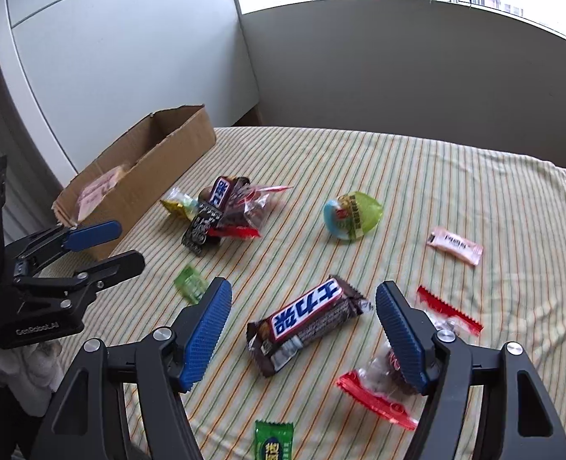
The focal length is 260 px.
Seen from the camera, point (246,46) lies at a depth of sixty-six centimetres.
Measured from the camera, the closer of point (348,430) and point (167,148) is point (348,430).
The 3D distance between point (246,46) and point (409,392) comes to eighty-eight centimetres.
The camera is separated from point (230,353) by seventeen centimetres.
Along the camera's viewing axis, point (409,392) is eleven centimetres out.
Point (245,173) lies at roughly thirty-one centimetres from the camera.
